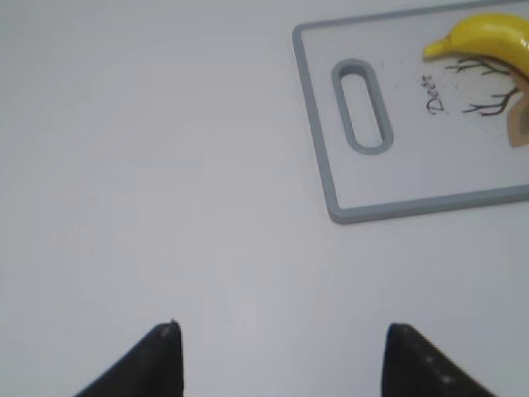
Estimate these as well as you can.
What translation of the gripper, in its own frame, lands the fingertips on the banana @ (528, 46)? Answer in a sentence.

Using the gripper's own axes, the move from the fingertips to the banana @ (528, 46) is 21.7 cm right, 6.9 cm up and 36.4 cm forward.

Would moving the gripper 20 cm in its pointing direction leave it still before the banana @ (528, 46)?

Yes.

